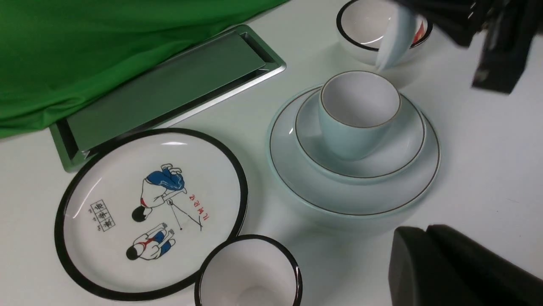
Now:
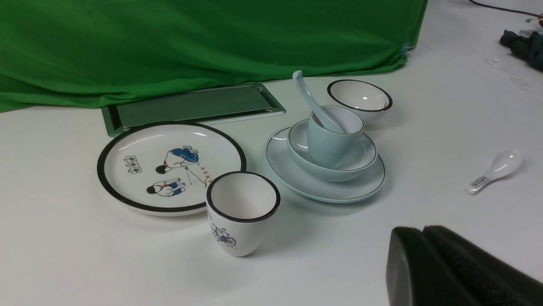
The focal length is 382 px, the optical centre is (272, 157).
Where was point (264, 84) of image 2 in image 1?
[249, 24]
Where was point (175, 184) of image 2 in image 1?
[161, 235]
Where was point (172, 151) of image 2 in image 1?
[148, 178]
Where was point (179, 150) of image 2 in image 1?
[157, 174]
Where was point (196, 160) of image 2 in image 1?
[181, 186]
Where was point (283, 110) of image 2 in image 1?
[282, 64]
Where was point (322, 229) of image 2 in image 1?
[365, 260]
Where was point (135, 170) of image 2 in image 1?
[107, 223]
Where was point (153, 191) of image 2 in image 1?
[135, 254]
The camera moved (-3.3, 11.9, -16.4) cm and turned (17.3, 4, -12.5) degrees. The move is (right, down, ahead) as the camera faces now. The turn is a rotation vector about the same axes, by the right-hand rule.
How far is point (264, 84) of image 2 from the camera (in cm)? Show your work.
In image 1: (249, 24)
Lens distortion: small
Without the rotation = (249, 24) rotated by (-17.3, -4, 12.5) degrees = (240, 139)
Shift in y = 139 − 84 = 55 px
Pixels from centre = 139 − 157 = -18 px
Depth = (focal length × move down − pixels from centre × move ahead) / shift = (382 × 11.9 − (-18) × (-16.4)) / 55 = (4545.8 − 295.2) / 55 = 4250.6 / 55 = 77.3 cm
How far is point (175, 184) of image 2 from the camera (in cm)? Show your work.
In image 1: (161, 235)
Lens distortion: small
Without the rotation = (161, 235) rotated by (-17.3, -4, 12.5) degrees = (88, 336)
Shift in y = 336 − 184 = 152 px
Pixels from centre = 336 − 157 = 179 px
Depth = (focal length × move down − pixels from centre × move ahead) / shift = (382 × 11.9 − 179 × (-16.4)) / 152 = (4545.8 − (-2935.6)) / 152 = 7481.4 / 152 = 49.2 cm
